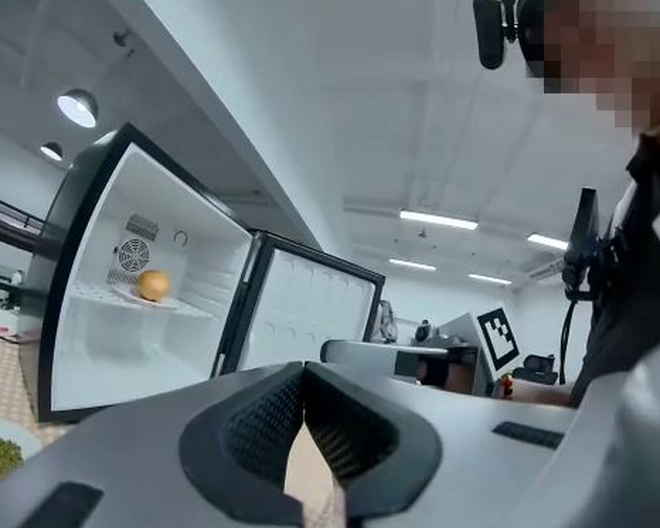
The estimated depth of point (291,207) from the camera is 101.7 in.
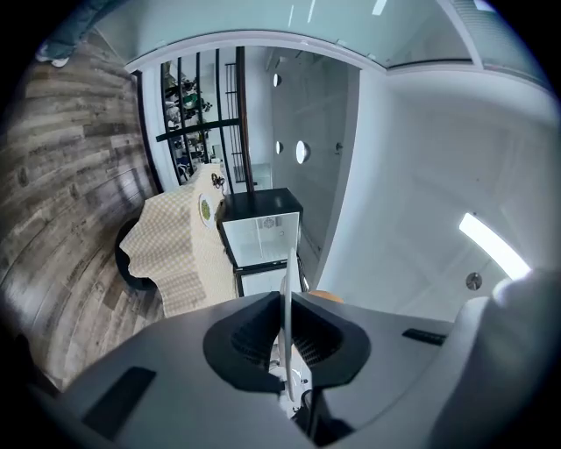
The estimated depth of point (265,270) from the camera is 34.1 in.
